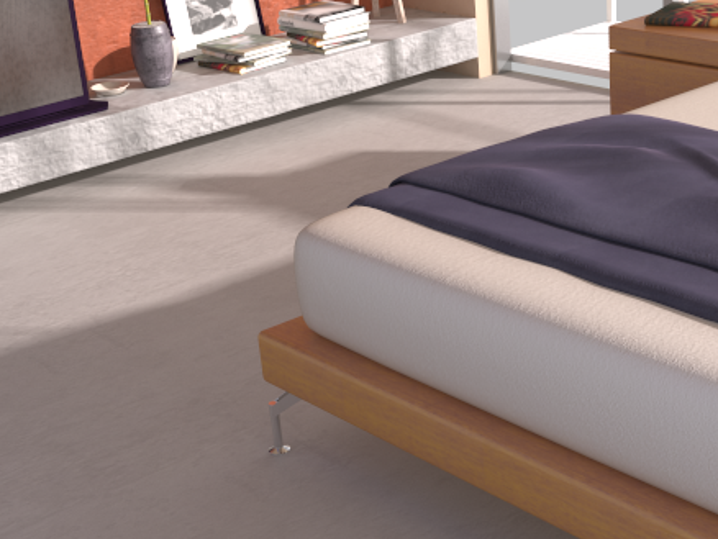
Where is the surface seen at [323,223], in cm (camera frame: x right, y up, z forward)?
(-8, 10, 320)

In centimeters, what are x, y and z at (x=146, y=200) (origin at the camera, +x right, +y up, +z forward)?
(-77, 25, 533)

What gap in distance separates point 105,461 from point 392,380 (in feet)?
2.75

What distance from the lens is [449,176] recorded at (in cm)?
331

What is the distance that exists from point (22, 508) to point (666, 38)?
250cm

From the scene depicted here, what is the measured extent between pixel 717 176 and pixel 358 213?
780 millimetres

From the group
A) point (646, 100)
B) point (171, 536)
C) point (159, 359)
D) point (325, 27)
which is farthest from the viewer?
point (325, 27)

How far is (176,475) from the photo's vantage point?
3.35 meters

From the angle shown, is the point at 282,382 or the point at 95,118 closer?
the point at 282,382

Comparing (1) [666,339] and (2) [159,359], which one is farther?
(2) [159,359]

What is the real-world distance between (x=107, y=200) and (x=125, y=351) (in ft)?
4.68

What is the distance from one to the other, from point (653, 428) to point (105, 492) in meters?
1.41

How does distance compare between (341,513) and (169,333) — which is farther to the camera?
(169,333)

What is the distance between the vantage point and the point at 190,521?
3152 millimetres

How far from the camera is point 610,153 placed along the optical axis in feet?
11.0

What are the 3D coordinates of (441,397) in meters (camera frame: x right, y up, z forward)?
(0.17, -0.26, 2.92)

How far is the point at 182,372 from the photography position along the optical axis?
3890mm

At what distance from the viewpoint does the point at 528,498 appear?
2.69 m

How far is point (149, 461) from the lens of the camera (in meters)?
3.43

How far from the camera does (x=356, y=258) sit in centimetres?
302

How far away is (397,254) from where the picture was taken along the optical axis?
117 inches

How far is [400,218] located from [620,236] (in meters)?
0.52

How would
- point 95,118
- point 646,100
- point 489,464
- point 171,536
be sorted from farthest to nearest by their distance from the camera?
point 95,118 > point 646,100 > point 171,536 > point 489,464
